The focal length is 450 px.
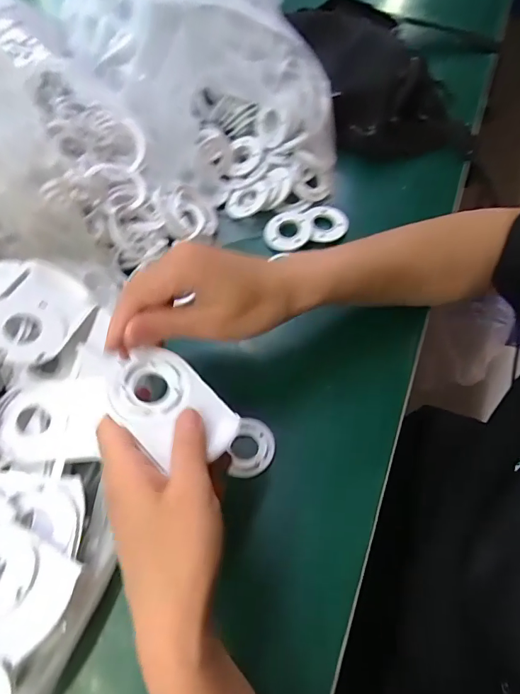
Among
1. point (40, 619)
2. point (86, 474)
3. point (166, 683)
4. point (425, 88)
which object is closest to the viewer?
point (166, 683)

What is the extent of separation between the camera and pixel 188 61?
1.577ft

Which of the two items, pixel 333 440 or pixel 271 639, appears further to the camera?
pixel 333 440

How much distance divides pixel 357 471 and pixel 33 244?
0.313 meters

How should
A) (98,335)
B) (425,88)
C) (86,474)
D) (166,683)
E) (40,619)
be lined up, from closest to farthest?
(166,683) → (40,619) → (86,474) → (98,335) → (425,88)

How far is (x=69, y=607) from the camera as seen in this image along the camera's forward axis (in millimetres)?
263

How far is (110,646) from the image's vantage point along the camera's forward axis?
27.7 cm

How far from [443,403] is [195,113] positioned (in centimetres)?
85.3

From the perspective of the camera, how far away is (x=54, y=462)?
0.310 m

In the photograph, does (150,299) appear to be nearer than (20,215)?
Yes

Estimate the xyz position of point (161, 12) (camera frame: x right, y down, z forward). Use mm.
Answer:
(-90, -306, 448)

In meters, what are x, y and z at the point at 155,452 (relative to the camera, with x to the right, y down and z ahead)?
(-0.060, 0.062, 0.259)

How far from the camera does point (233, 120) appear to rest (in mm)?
514

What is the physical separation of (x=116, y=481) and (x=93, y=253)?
238 mm

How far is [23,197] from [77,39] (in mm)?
288

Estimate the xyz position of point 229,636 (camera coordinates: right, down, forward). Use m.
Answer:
(-0.019, 0.184, 0.272)

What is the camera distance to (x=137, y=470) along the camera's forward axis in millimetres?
237

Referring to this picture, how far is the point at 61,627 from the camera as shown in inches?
10.18

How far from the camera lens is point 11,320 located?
0.336 m

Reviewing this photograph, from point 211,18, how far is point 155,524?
46.0 cm

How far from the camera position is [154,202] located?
0.429 meters

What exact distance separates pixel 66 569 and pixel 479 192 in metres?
0.600

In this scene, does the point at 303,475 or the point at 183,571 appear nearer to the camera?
the point at 183,571
